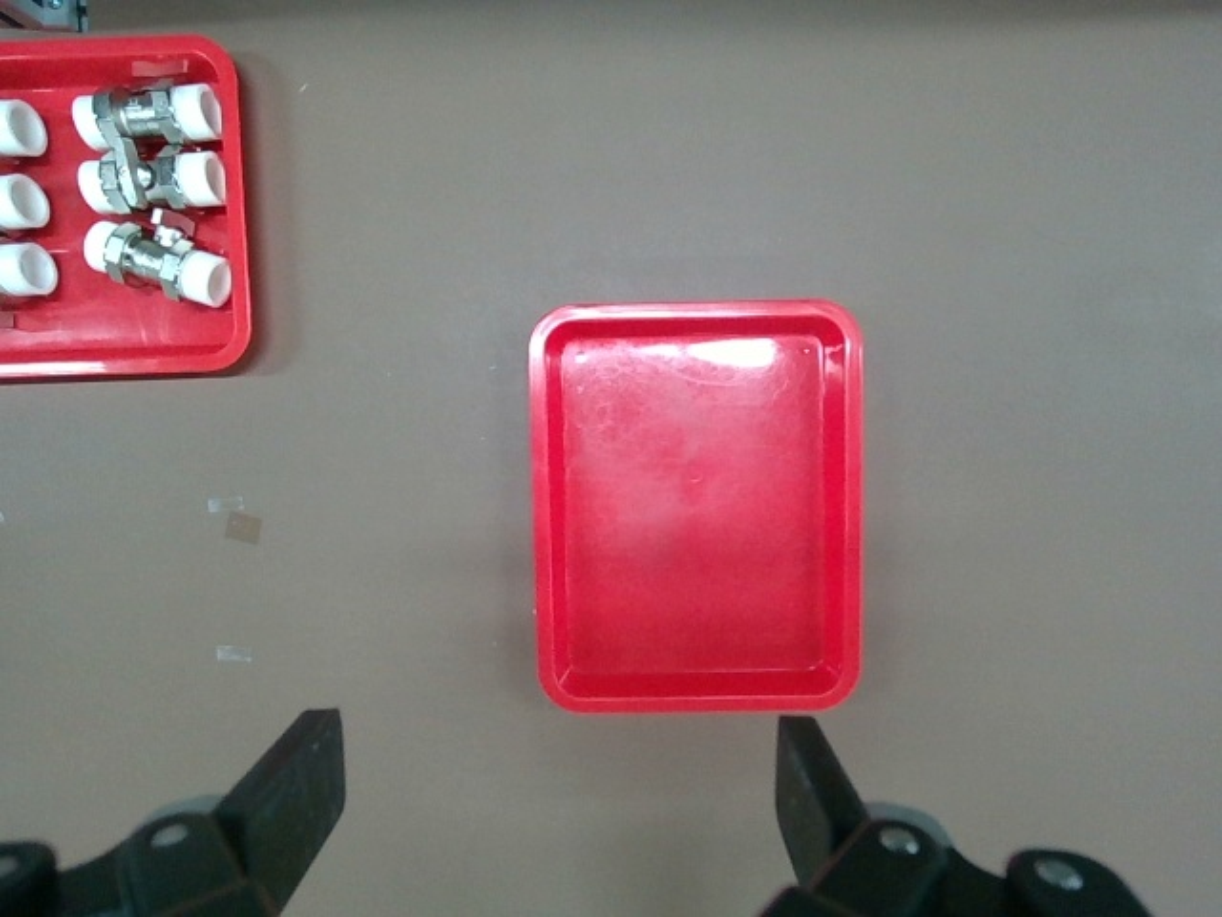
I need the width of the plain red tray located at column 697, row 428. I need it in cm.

26.2 cm

